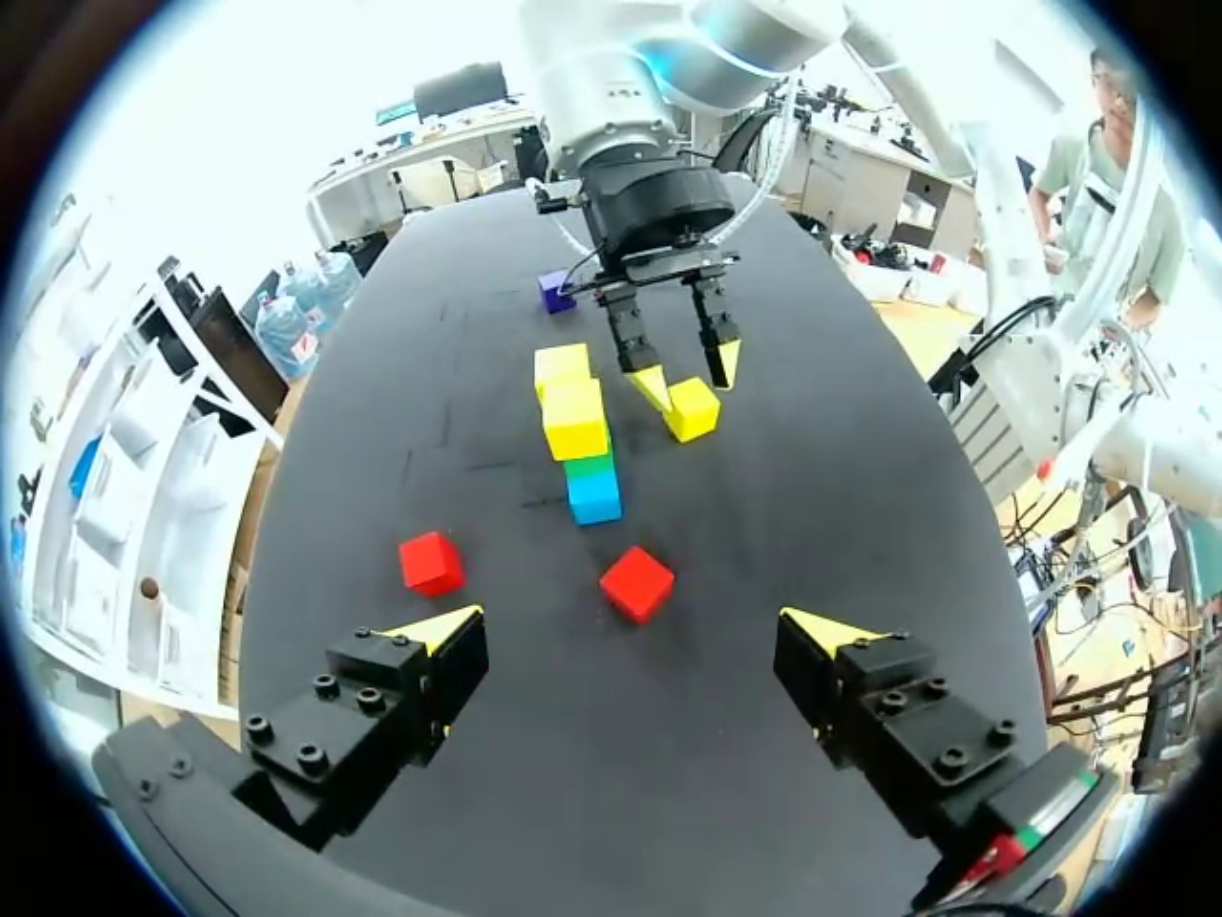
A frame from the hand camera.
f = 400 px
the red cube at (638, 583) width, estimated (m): 0.03
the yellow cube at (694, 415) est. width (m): 0.04
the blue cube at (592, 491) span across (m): 0.03
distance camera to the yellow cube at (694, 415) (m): 0.28
